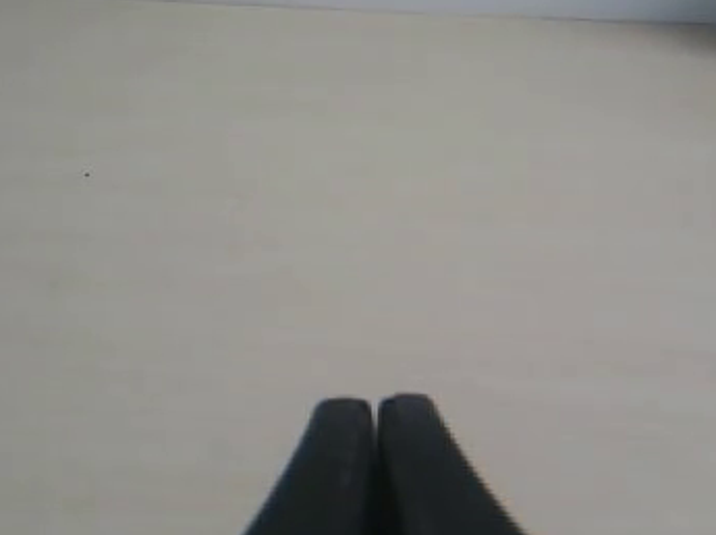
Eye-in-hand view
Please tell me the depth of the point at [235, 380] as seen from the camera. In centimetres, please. 38.1 centimetres.
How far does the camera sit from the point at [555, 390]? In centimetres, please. 38.1 centimetres.
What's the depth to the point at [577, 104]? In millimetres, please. 556 millimetres.
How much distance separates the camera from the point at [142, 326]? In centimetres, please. 40.2 centimetres.
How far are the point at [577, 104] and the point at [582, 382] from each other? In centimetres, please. 22.0 centimetres.
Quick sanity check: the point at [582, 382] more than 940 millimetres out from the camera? No.
